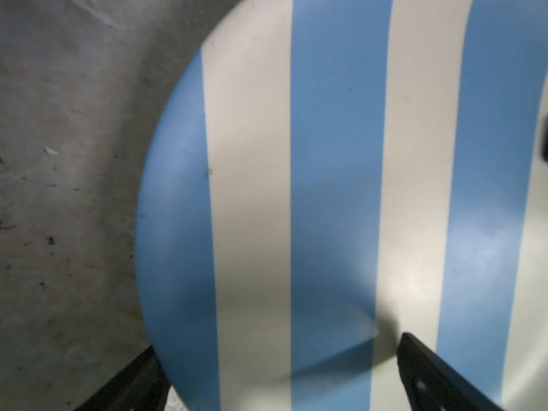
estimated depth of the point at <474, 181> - 8.6 centimetres.
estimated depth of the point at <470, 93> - 8.1 centimetres.
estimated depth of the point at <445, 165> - 8.4 centimetres.
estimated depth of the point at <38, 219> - 8.9 centimetres.
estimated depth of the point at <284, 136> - 7.9 centimetres.
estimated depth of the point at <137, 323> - 10.3 centimetres.
